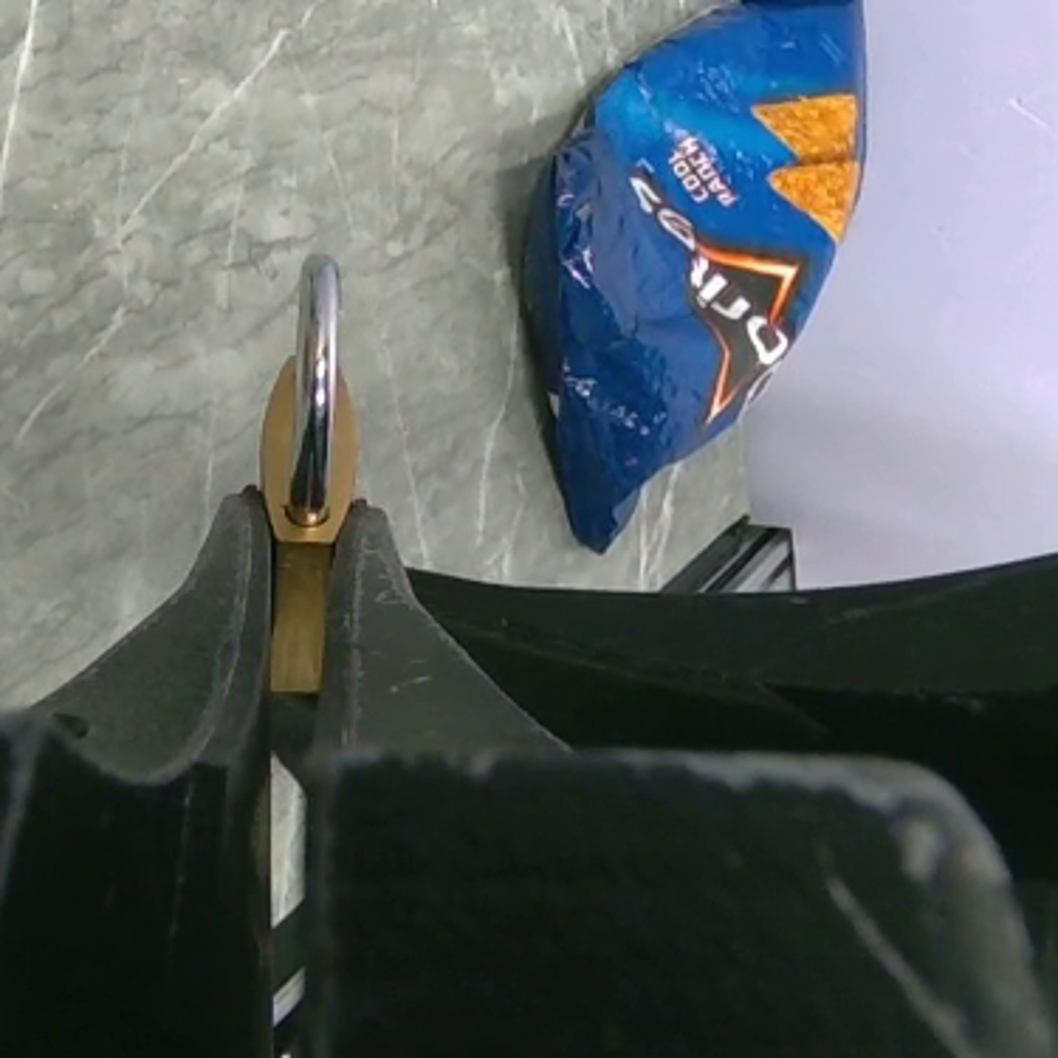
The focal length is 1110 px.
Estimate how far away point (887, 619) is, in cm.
13.5
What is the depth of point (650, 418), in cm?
44.2
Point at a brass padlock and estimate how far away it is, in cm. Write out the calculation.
Position in the image: (308, 424)
Edges: (260, 475), (354, 475)
Size in pixels = 354 − 260 = 94 px
Actual size ≈ 1.2 cm
Distance from the camera = focal length × actual size / size in pixels = 1110 × 1.2 / 94 = 14.2 cm
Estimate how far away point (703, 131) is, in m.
0.500
